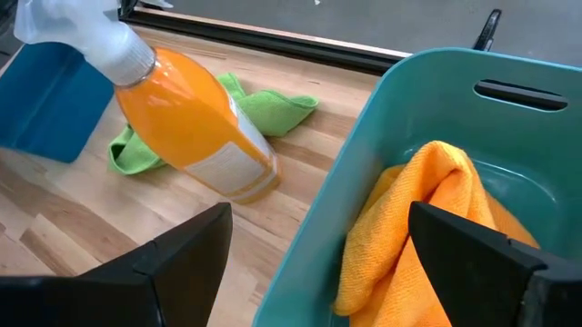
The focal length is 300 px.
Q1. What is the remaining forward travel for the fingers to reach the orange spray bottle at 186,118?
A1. 117 millimetres

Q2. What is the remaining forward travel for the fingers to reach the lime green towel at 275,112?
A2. 255 millimetres

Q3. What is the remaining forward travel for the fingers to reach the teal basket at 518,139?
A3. 151 millimetres

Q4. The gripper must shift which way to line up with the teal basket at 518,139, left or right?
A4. right

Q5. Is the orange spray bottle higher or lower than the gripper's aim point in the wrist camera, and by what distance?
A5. up by 12 millimetres

